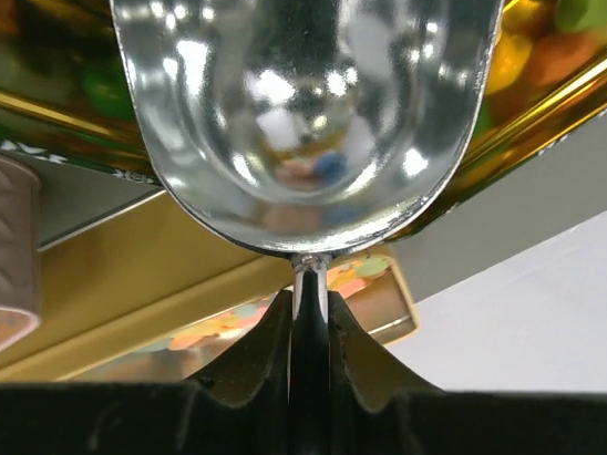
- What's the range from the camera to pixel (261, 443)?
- 0.059 m.
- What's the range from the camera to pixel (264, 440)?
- 0.061 m.
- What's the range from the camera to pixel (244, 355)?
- 0.090 m.
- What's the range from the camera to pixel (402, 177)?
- 0.119 m.
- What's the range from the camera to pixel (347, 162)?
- 0.118 m.
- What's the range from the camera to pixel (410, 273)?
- 0.361 m.
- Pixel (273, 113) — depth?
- 0.113 m.
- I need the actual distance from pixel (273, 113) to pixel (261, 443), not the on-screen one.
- 0.080 m.
